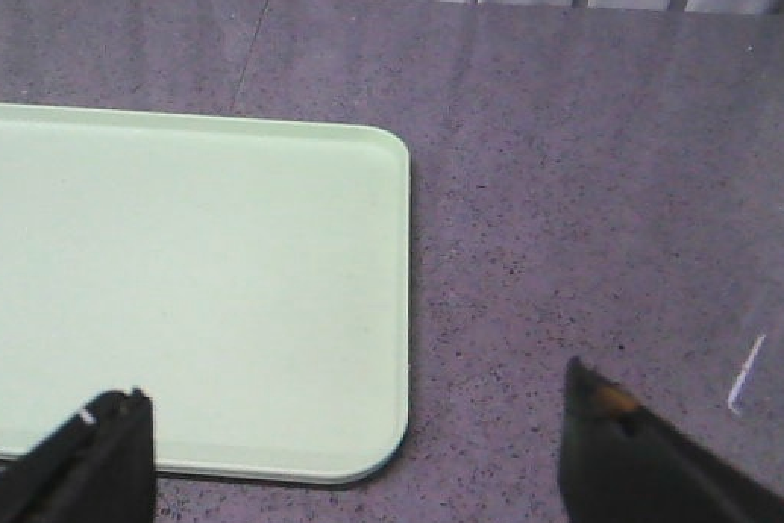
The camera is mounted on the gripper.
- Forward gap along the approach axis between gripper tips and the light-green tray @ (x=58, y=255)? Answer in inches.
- Roughly 11.3 inches ahead of the tips.
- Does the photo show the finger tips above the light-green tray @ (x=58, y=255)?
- No.
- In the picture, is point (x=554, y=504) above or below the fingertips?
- Point (x=554, y=504) appears below the fingertips in the picture.
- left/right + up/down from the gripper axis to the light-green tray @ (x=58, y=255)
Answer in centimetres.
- To center the light-green tray @ (x=58, y=255) on the tool axis, the gripper moves 16.0 centimetres left and 8.6 centimetres down.
